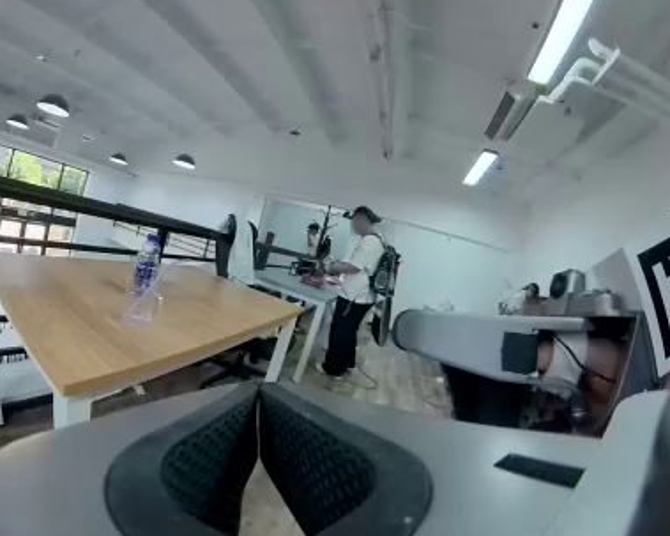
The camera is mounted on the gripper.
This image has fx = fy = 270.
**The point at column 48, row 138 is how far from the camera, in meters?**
~3.5 m.

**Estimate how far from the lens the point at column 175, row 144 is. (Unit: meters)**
~5.8 m.

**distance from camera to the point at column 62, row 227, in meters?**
~4.5 m.

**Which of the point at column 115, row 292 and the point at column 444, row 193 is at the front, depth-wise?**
The point at column 115, row 292.

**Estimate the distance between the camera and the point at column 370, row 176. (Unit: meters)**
~5.6 m.

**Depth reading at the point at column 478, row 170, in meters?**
~3.8 m.

